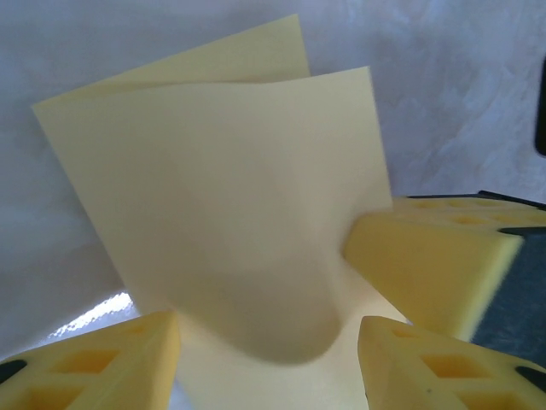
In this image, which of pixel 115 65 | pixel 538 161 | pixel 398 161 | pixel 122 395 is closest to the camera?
pixel 122 395

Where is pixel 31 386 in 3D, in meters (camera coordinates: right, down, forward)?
(-0.041, 0.031, 0.058)

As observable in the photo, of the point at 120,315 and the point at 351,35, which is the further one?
the point at 351,35

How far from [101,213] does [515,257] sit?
103mm

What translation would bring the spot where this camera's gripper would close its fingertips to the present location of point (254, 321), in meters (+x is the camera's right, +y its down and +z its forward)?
(-0.005, 0.002, 0.013)

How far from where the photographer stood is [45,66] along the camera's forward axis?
3.15 inches

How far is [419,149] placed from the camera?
185 millimetres

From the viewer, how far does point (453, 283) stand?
0.248 feet

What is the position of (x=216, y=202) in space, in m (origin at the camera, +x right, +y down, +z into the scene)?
(-0.015, -0.001, 0.095)

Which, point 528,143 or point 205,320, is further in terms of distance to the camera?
point 528,143

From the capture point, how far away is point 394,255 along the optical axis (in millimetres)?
89

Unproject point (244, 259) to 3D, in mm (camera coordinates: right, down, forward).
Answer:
(-7, 15, 100)

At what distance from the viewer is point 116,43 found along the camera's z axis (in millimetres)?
88

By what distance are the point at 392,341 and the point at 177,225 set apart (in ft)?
0.206

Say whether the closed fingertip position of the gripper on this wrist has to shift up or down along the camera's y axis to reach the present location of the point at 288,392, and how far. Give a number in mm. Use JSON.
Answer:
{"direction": "down", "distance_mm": 31}

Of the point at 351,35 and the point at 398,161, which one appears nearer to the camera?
the point at 351,35

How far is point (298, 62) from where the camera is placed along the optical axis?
0.123 m

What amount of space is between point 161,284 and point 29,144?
0.167ft

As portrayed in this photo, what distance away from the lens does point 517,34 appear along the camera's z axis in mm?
222

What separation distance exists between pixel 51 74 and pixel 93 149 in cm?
2.0

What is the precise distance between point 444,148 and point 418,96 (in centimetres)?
4.6

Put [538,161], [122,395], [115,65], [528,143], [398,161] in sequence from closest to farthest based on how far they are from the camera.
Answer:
[122,395], [115,65], [398,161], [528,143], [538,161]

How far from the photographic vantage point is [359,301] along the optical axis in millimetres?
114

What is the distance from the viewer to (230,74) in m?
0.108

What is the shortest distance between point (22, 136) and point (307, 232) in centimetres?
7.9

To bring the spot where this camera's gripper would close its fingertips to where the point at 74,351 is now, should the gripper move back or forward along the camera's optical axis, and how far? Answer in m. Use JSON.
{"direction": "back", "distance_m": 0.024}

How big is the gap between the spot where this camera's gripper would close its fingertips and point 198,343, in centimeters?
3.0
